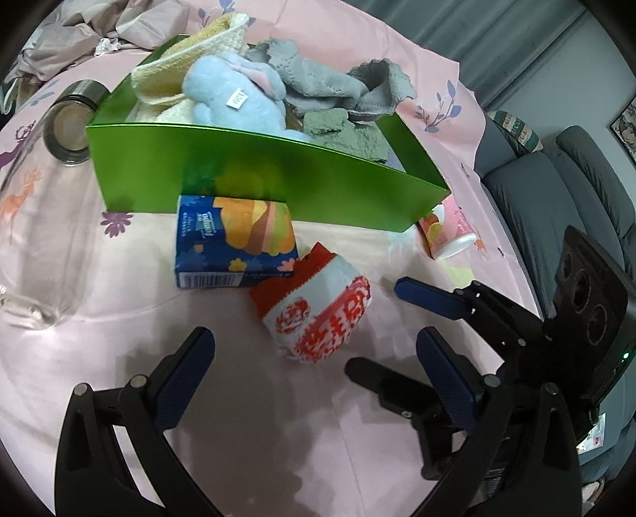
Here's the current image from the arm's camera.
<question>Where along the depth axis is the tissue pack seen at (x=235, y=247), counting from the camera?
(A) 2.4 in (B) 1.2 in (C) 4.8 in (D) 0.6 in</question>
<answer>C</answer>
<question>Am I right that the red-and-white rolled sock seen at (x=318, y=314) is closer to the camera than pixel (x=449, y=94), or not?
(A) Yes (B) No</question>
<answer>A</answer>
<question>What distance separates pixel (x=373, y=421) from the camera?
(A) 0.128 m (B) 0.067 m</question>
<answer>A</answer>
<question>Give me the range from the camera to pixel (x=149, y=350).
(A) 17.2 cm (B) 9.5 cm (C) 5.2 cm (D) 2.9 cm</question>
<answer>B</answer>
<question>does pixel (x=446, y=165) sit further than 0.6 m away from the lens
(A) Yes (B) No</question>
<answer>B</answer>
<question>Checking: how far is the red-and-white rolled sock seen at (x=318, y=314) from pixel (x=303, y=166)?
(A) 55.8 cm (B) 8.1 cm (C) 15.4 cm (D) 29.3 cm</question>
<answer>B</answer>
